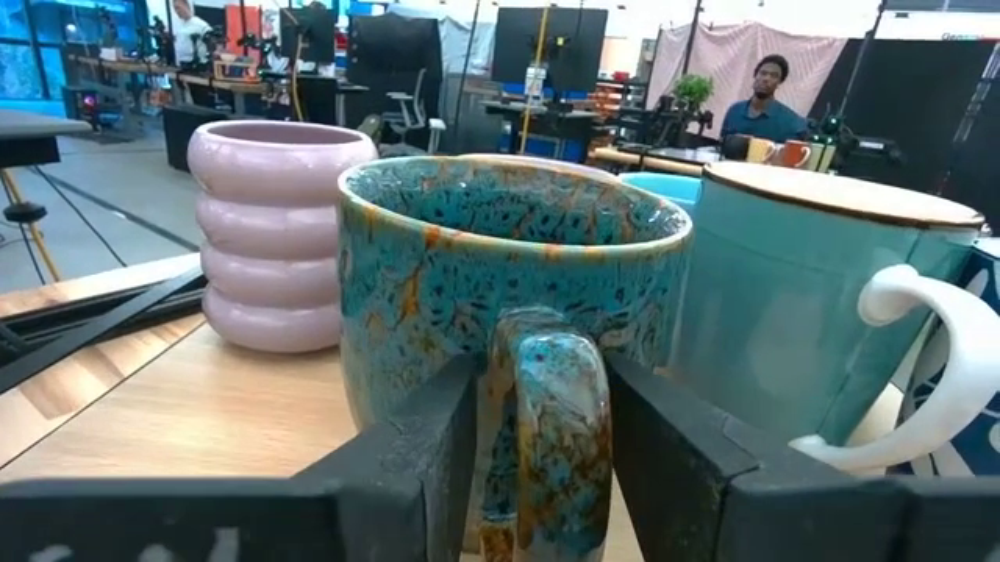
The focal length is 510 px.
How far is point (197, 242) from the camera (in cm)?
321.6
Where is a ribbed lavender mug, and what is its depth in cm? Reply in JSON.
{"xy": [278, 234], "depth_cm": 23.2}
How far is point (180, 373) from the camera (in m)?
0.235
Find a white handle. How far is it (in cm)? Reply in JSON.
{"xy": [963, 323], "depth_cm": 13.9}
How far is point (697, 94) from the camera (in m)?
2.835
